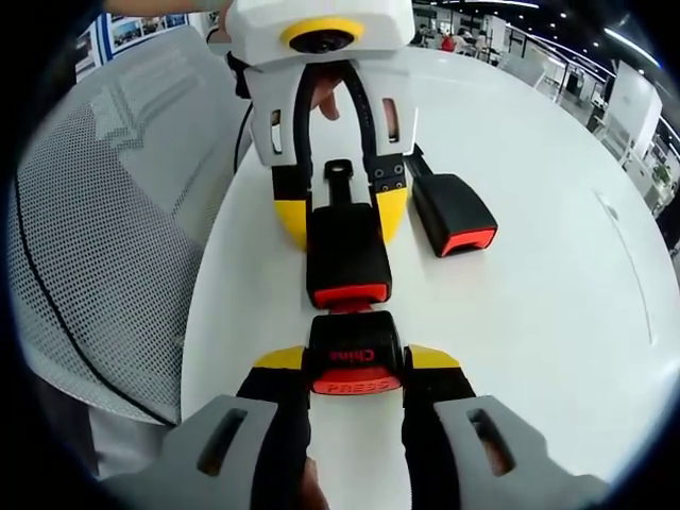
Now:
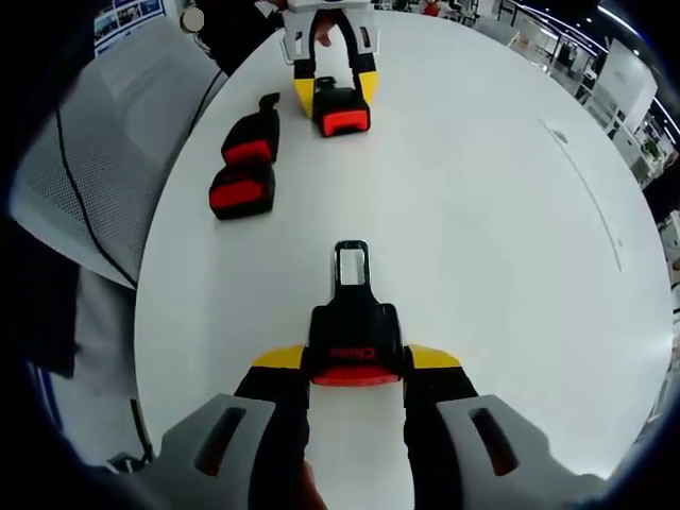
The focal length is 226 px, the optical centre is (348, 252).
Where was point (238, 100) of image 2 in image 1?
hidden
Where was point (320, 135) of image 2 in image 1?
[430, 247]
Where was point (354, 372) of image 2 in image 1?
moved
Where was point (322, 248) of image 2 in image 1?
hidden
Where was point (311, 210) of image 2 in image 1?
hidden
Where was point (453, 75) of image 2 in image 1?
[519, 142]
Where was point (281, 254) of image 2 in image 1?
hidden
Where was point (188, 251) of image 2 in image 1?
hidden
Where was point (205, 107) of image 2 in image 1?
[241, 154]
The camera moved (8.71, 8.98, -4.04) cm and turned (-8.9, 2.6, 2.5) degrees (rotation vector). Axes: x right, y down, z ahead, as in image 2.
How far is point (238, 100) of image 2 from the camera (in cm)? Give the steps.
Match in image 1: hidden, so can't triangulate
Estimated depth ≈ 27.1 cm
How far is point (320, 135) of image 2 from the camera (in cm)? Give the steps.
Match in image 1: (430, 247)
Lens distortion: too large to triangulate
Estimated depth ≈ 21.5 cm
